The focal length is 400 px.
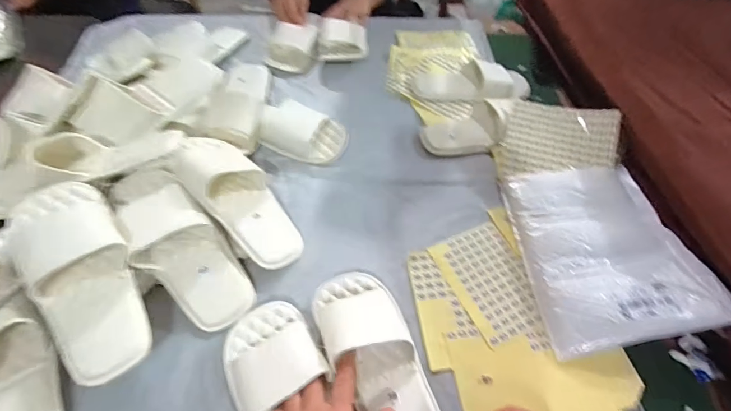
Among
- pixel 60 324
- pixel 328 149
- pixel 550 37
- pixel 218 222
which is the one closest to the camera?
pixel 60 324

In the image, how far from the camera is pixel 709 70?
2.151ft

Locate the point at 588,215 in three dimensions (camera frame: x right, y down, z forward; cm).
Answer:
(31.9, 1.3, 55.6)

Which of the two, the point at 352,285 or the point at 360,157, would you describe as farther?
the point at 360,157

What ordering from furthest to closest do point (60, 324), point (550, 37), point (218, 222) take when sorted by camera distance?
point (550, 37) → point (218, 222) → point (60, 324)

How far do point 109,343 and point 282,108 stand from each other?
1.362 ft

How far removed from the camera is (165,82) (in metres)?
0.720

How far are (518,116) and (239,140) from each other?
0.465 metres

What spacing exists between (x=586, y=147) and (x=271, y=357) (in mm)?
565

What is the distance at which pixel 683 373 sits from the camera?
0.459 m

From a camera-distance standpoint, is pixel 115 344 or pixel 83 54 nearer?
pixel 115 344

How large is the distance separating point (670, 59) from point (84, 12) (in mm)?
1344

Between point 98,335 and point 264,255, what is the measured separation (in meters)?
0.190

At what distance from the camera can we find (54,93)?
674mm

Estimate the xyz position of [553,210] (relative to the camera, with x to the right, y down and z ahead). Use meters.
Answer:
(0.278, 0.007, 0.576)

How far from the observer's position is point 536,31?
0.829m

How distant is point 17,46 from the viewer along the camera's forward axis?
2.753ft

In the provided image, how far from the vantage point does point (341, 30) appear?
813mm

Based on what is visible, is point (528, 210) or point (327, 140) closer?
point (528, 210)

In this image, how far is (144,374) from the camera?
18.26 inches

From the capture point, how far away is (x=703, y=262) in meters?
0.483

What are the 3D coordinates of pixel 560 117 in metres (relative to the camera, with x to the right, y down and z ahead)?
(0.332, -0.150, 0.659)

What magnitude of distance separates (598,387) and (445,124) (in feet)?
1.499
